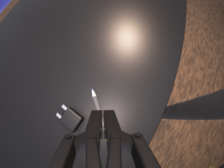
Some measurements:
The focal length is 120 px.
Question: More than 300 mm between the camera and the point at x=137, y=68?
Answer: no

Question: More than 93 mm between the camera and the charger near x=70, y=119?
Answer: yes

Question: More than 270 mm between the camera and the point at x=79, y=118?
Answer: no

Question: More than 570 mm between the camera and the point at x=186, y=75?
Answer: yes

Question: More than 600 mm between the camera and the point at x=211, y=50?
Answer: yes

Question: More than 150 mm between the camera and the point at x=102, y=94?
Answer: yes

